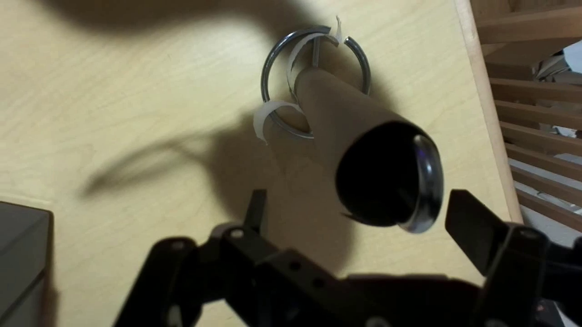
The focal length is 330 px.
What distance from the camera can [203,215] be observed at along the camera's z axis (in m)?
0.462

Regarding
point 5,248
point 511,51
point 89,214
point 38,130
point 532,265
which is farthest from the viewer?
point 511,51

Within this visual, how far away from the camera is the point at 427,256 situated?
52.7 cm

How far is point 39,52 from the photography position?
37.3 cm

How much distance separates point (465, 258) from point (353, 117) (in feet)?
1.593

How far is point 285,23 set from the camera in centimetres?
38.4

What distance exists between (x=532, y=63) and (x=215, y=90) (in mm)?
1004

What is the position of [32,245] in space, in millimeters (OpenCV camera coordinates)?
(-318, 100, 408)

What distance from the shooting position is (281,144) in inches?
17.12

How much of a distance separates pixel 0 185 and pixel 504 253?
0.540m

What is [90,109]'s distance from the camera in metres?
0.398

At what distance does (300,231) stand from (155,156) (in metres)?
0.223

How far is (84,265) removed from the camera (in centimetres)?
47.3

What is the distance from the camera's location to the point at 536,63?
0.978 metres

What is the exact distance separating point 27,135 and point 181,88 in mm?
195

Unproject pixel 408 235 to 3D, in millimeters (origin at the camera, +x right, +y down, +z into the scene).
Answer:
(176, 109, 509)

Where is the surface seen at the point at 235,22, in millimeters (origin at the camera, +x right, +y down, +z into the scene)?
(-66, -162, 379)

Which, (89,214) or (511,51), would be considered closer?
(89,214)

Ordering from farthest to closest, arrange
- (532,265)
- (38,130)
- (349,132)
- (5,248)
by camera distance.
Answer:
1. (38,130)
2. (5,248)
3. (349,132)
4. (532,265)

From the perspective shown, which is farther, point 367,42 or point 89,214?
point 89,214

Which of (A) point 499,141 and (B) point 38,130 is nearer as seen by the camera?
(B) point 38,130

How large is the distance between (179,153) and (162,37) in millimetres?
139

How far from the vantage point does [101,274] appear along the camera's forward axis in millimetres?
480
